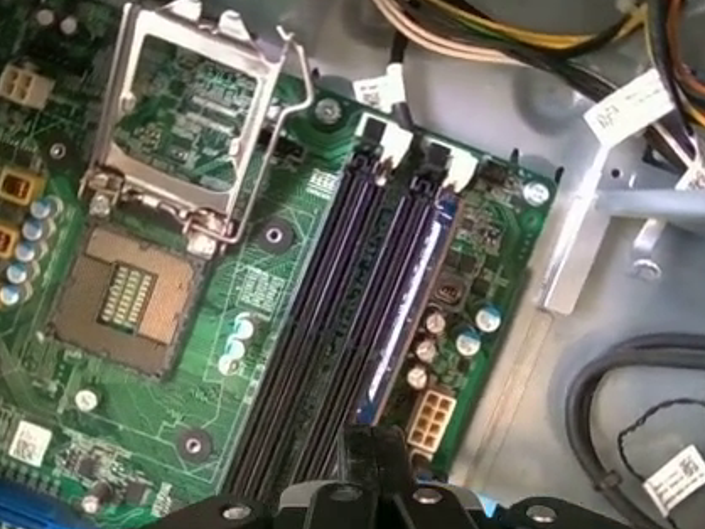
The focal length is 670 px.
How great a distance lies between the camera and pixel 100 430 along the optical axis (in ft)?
0.724

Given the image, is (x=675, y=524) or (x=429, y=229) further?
(x=675, y=524)

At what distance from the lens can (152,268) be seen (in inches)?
8.40

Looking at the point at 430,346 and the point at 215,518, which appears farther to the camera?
the point at 430,346

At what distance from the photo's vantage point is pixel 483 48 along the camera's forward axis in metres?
0.218

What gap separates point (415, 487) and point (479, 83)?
0.147 meters

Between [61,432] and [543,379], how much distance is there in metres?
0.167

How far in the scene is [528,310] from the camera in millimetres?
234

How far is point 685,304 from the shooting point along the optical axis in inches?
9.45

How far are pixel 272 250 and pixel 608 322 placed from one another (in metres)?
0.122

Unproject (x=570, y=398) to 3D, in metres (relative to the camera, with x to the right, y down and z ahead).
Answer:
(0.075, 0.046, 0.235)

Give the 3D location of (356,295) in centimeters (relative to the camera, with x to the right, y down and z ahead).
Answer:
(0.1, 1.0, 22.0)

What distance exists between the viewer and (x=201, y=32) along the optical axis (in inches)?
7.24

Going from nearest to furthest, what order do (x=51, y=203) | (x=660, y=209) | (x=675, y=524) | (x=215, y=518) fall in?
(x=215, y=518) → (x=660, y=209) → (x=51, y=203) → (x=675, y=524)

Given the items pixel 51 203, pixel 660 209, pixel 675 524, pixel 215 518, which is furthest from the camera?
pixel 675 524

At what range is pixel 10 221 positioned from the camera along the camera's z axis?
211 mm

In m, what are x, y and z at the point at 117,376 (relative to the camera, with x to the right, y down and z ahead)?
(-0.078, 0.037, 0.219)

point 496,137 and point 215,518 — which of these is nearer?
point 215,518

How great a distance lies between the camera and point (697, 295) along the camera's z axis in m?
0.240

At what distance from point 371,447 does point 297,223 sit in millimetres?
95

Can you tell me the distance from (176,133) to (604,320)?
6.36 inches

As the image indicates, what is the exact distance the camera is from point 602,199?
0.216m

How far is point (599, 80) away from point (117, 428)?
0.194 metres
